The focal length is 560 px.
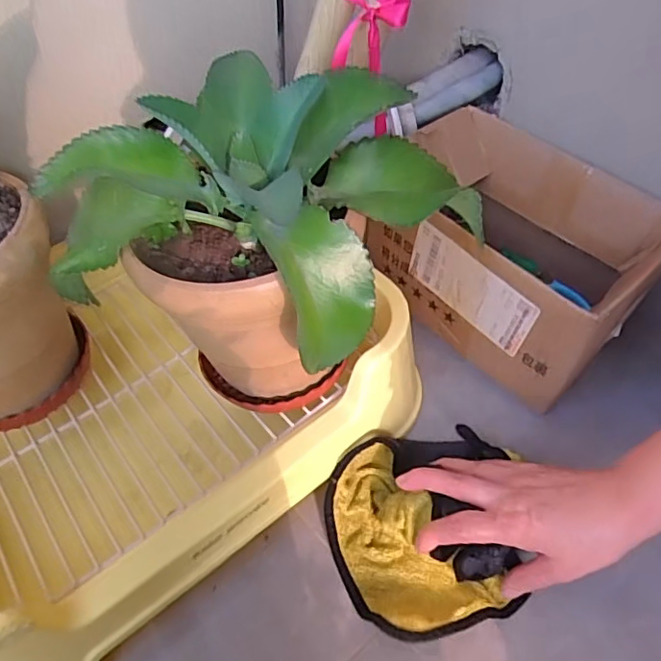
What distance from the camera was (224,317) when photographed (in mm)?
351

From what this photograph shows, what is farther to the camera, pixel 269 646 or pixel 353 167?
pixel 269 646

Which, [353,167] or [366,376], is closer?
[353,167]

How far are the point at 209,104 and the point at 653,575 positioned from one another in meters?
0.477

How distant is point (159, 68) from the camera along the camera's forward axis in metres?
0.550

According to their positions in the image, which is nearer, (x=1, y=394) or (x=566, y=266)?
(x=1, y=394)

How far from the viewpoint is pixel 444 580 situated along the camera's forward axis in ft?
1.403

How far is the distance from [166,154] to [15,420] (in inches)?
10.59

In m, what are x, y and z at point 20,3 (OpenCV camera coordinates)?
(-0.250, -0.263, 0.449)

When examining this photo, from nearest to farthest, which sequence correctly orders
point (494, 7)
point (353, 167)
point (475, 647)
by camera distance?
point (353, 167), point (475, 647), point (494, 7)

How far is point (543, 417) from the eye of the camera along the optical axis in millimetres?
518

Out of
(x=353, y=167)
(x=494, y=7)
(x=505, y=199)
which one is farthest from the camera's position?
(x=505, y=199)

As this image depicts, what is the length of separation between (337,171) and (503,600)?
13.23 inches

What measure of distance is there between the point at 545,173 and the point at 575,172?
0.028 metres

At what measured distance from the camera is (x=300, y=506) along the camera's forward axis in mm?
471

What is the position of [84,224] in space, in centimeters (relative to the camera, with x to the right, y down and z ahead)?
(-17.5, -7.5, 39.5)

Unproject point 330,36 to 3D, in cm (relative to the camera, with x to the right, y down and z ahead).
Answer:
(0.0, -26.4, 49.9)

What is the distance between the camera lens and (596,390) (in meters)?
0.512

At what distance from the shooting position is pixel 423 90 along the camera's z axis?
0.548 meters

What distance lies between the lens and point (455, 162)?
541 millimetres

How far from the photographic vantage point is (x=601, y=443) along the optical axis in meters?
0.509

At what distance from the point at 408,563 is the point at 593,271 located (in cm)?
34.4

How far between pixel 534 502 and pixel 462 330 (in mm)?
186
